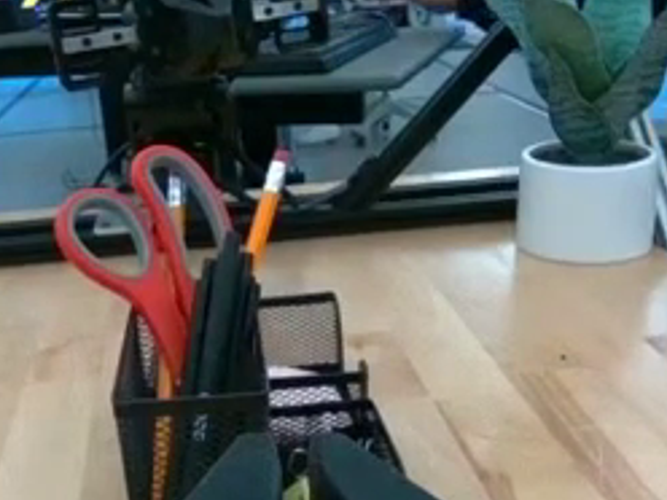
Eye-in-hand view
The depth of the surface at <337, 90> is 1142 millimeters.
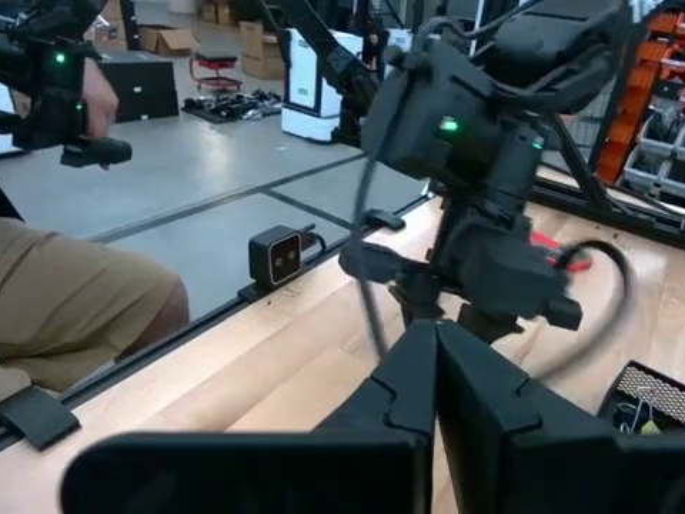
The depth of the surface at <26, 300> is 676 millimeters.
